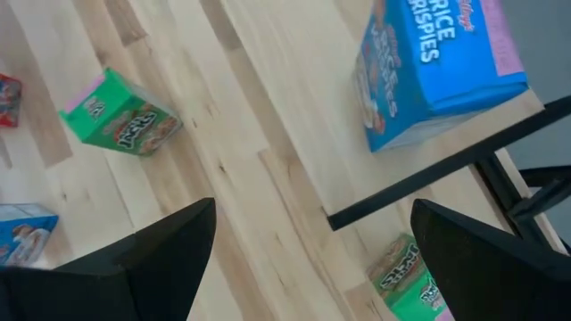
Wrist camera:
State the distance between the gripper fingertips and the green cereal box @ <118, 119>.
0.278 m
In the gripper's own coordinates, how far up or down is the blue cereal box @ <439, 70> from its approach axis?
0.050 m up
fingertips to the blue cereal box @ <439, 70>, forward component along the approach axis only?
0.027 m
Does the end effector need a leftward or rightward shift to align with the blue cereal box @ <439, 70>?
right
